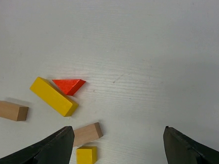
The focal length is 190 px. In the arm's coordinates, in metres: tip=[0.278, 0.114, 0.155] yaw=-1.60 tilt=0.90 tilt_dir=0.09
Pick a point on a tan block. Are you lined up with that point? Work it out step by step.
Tan block: at (9, 110)
Going straight down, the gripper lands at: (133, 121)
Gap right in the image ≈ -0.200 m
Gap up in the image ≈ 0.017 m
Image right, in the arm's axes = (cos(yaw), sin(yaw)) = (cos(-1.60), sin(-1.60)) = (-0.029, -1.000)
Image up, in the arm's axes = (-sin(yaw), cos(yaw)) = (1.000, -0.029)
Move = gap right · image right + gap up · image up = -0.200 · (-0.029, -1.000) + 0.017 · (1.000, -0.029) = (0.023, 0.200) m
Target = tip + move = (0.278, 0.114) + (0.023, 0.200) = (0.301, 0.314) m
Length of the move = √(0.023² + 0.200²) = 0.201 m
Lined up (within 0.02 m)? 0.201 ≥ 0.02, so no
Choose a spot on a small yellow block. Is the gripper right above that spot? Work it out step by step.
Small yellow block: at (85, 155)
Going straight down, the gripper lands at: (133, 121)
Gap right in the image ≈ -0.069 m
Gap up in the image ≈ -0.050 m
Image right, in the arm's axes = (cos(yaw), sin(yaw)) = (cos(-1.60), sin(-1.60)) = (-0.029, -1.000)
Image up, in the arm's axes = (-sin(yaw), cos(yaw)) = (1.000, -0.029)
Move = gap right · image right + gap up · image up = -0.069 · (-0.029, -1.000) + (-0.050) · (1.000, -0.029) = (-0.048, 0.070) m
Target = tip + move = (0.278, 0.114) + (-0.048, 0.070) = (0.230, 0.184) m
Length of the move = √((-0.048)² + 0.070²) = 0.085 m
Lined up (within 0.02 m)? 0.085 ≥ 0.02, so no
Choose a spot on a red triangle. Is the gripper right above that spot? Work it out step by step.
Red triangle: at (68, 86)
Going straight down, the gripper lands at: (133, 121)
Gap right in the image ≈ -0.097 m
Gap up in the image ≈ 0.053 m
Image right, in the arm's axes = (cos(yaw), sin(yaw)) = (cos(-1.60), sin(-1.60)) = (-0.029, -1.000)
Image up, in the arm's axes = (-sin(yaw), cos(yaw)) = (1.000, -0.029)
Move = gap right · image right + gap up · image up = -0.097 · (-0.029, -1.000) + 0.053 · (1.000, -0.029) = (0.056, 0.095) m
Target = tip + move = (0.278, 0.114) + (0.056, 0.095) = (0.334, 0.209) m
Length of the move = √(0.056² + 0.095²) = 0.110 m
Lined up (within 0.02 m)? 0.110 ≥ 0.02, so no
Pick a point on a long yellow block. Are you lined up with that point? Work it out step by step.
Long yellow block: at (53, 96)
Going straight down, the gripper lands at: (133, 121)
Gap right in the image ≈ -0.121 m
Gap up in the image ≈ 0.038 m
Image right, in the arm's axes = (cos(yaw), sin(yaw)) = (cos(-1.60), sin(-1.60)) = (-0.029, -1.000)
Image up, in the arm's axes = (-sin(yaw), cos(yaw)) = (1.000, -0.029)
Move = gap right · image right + gap up · image up = -0.121 · (-0.029, -1.000) + 0.038 · (1.000, -0.029) = (0.042, 0.120) m
Target = tip + move = (0.278, 0.114) + (0.042, 0.120) = (0.320, 0.234) m
Length of the move = √(0.042² + 0.120²) = 0.127 m
Lined up (within 0.02 m)? 0.127 ≥ 0.02, so no
